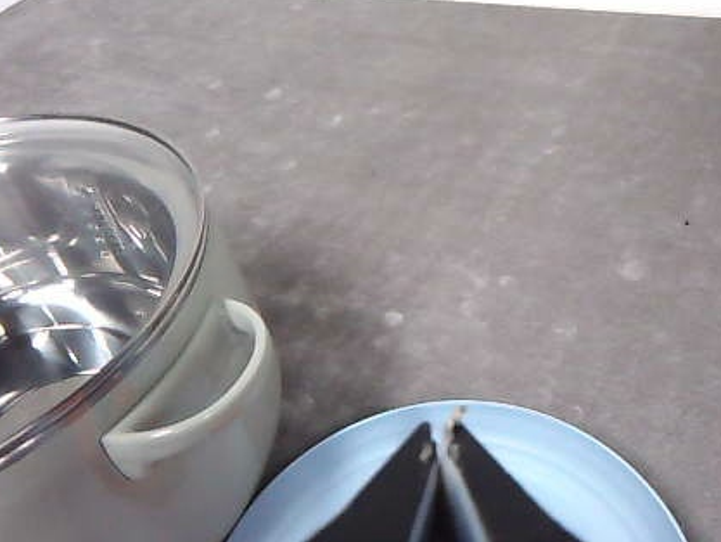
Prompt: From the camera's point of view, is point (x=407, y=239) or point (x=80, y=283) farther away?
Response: Point (x=407, y=239).

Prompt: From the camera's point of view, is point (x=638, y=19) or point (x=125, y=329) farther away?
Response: Point (x=638, y=19).

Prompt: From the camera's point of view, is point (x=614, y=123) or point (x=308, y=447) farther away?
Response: Point (x=614, y=123).

